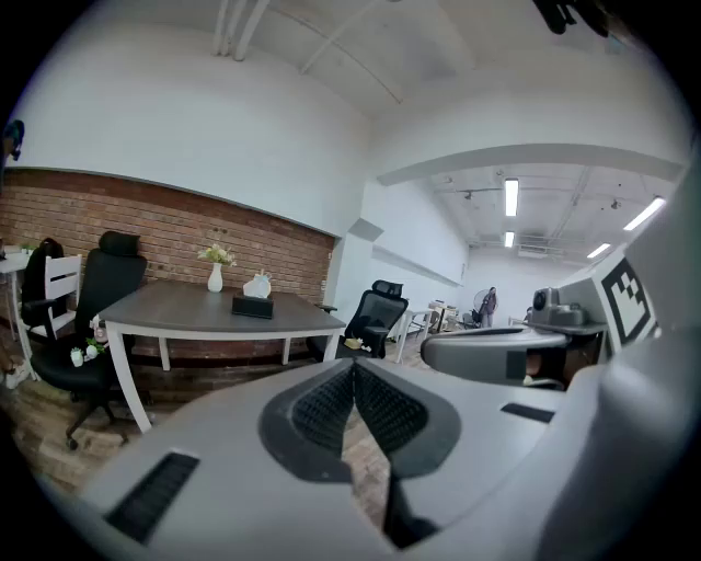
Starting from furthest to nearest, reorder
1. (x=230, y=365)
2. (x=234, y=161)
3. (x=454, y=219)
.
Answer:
(x=454, y=219), (x=230, y=365), (x=234, y=161)

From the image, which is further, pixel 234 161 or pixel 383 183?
pixel 383 183

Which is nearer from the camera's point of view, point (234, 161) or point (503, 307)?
point (234, 161)

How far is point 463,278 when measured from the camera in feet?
17.391

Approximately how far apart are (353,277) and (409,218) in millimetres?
1503

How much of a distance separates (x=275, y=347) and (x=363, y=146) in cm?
251.5

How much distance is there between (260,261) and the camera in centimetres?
134.3

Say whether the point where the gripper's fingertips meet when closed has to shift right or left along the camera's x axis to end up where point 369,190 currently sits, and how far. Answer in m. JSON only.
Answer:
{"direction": "right", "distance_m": 0.179}

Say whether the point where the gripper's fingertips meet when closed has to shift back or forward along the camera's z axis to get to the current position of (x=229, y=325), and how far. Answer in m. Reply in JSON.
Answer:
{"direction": "forward", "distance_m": 0.481}

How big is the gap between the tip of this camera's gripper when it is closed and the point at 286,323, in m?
0.782

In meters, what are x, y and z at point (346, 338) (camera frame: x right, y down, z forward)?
(-0.048, 0.555, 1.542)

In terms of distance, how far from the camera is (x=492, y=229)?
156.66 inches

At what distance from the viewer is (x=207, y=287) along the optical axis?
1006 mm

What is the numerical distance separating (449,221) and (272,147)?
4222 millimetres

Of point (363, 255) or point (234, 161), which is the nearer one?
point (234, 161)

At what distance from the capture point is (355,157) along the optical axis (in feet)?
5.406

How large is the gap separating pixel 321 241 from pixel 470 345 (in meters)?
1.748

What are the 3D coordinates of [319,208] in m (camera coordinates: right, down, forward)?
(-0.309, -0.688, 1.489)

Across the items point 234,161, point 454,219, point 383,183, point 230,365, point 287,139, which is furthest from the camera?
point 454,219

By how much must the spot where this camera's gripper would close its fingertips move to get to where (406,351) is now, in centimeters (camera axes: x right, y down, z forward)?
(97.3, 120.3, 261.2)

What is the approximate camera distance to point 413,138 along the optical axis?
4.233ft

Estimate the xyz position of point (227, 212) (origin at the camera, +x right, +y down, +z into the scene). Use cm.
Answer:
(-99.7, -55.1, 108.6)

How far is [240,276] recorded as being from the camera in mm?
1246

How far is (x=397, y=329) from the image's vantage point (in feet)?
10.075

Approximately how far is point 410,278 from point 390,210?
58.29 inches

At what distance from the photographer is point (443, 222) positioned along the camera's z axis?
3.483 metres

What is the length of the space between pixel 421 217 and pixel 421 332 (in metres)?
2.688
